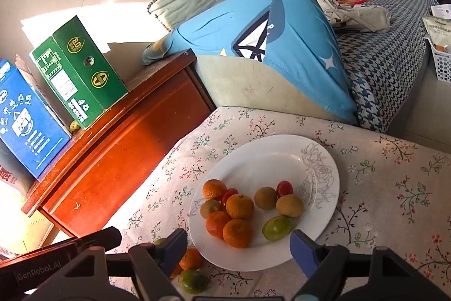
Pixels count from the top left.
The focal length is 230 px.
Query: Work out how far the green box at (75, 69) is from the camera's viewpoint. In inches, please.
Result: 11.9 inches.
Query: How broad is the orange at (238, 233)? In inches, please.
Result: 1.2 inches.
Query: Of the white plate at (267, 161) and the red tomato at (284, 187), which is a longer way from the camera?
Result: The white plate.
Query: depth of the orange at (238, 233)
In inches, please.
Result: 9.6 inches.
